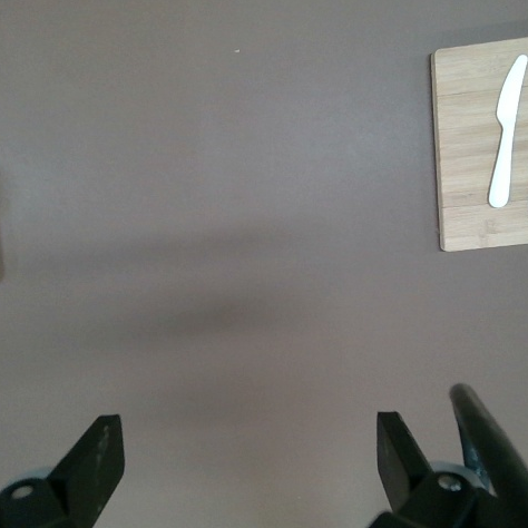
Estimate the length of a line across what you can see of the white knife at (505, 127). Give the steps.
Real size ~ 17.0 cm
Opposite edges: (495, 207), (515, 59)
Size in pixels = sqrt((515 - 495)**2 + (207 - 59)**2) = 149 px
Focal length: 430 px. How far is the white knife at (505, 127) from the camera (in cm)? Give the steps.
Depth = focal length * real size / size in pixels = 430 * 17.0 / 149 = 49.1 cm
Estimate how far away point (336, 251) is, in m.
0.555
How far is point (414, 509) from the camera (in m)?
0.094
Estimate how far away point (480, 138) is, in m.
0.509
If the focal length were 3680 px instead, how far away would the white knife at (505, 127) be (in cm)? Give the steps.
Depth = focal length * real size / size in pixels = 3680 * 17.0 / 149 = 419.9 cm
